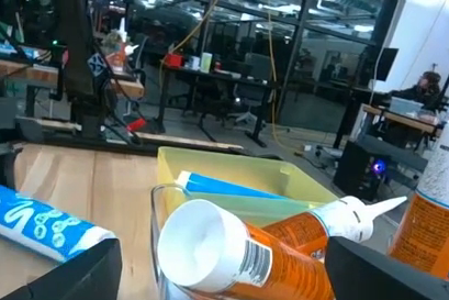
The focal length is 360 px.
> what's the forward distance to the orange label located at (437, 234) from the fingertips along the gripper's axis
0.129 metres
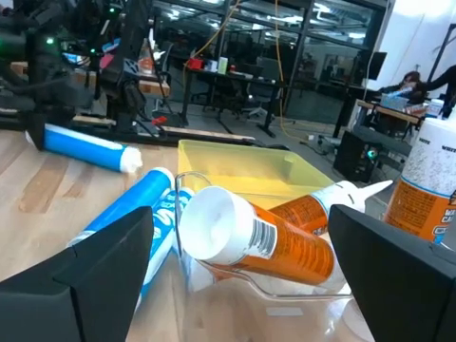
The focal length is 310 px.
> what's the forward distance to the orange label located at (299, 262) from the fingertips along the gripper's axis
0.094 metres
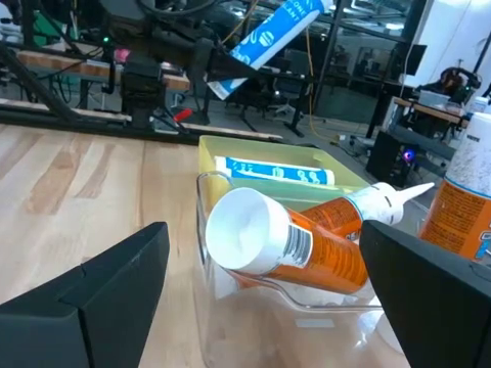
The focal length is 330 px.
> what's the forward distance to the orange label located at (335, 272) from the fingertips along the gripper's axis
0.096 metres
